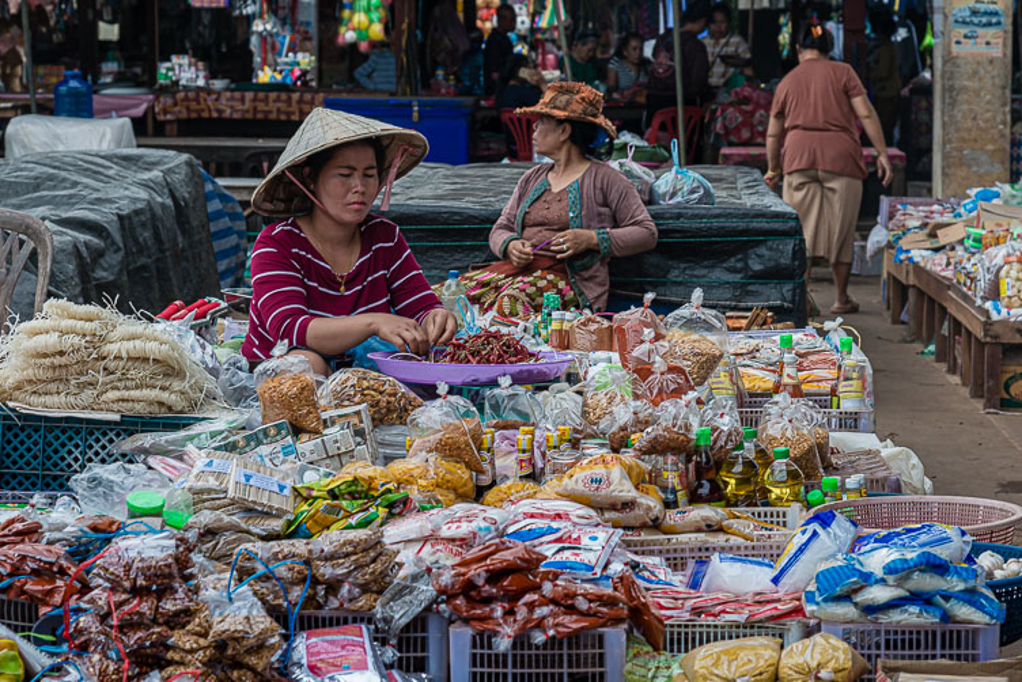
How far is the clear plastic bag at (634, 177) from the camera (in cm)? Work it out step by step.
Opposite edges: (609, 160), (649, 202)
Real size ≈ 30.2 cm
Apparent size = sqrt((649 - 609)^2 + (202 - 160)^2) = 58 px
Focal length ≈ 1320 px
Distance = focal length * real size / apparent size = 1320 * 30.2 / 58 = 687.3 cm
